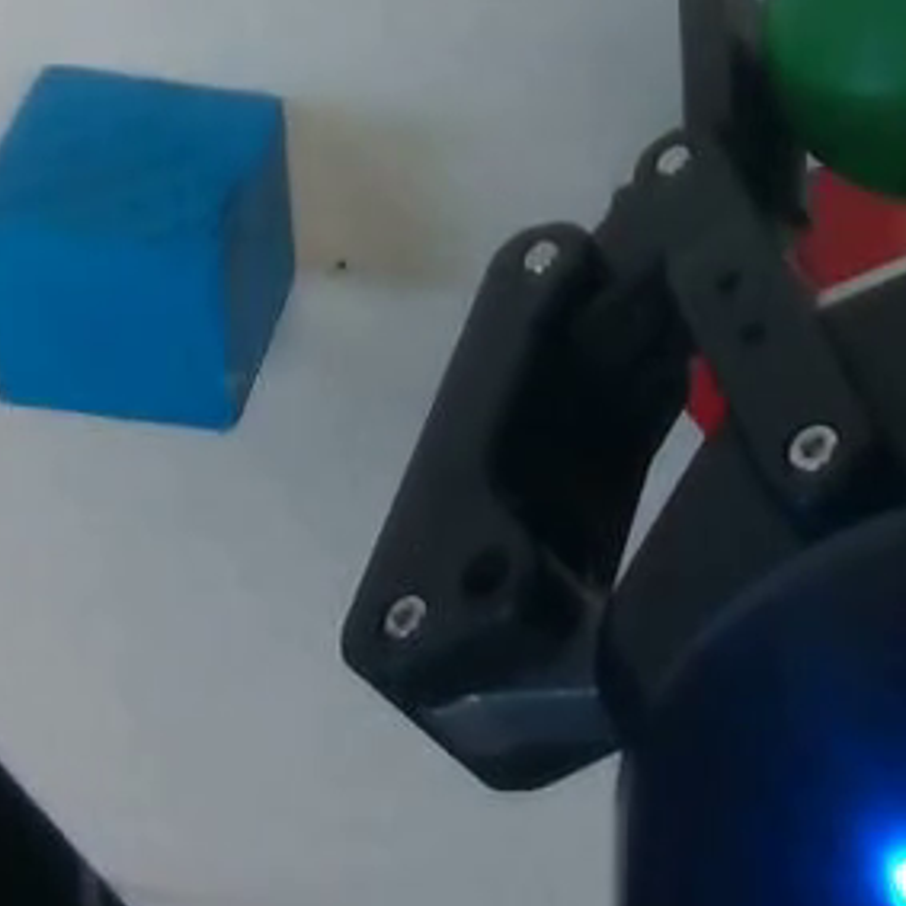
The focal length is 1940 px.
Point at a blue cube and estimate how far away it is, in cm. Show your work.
Pixel: (126, 225)
Endpoints: (105, 415), (148, 82)
Apparent span = √((148 − 105)² + (415 − 82)²) = 336 px
Real span ≈ 6.8 cm
Depth = focal length × real span / apparent span = 1940 × 6.8 / 336 = 39.3 cm
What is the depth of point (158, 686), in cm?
54.2
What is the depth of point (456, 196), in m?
0.41
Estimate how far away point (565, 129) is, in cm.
39.6
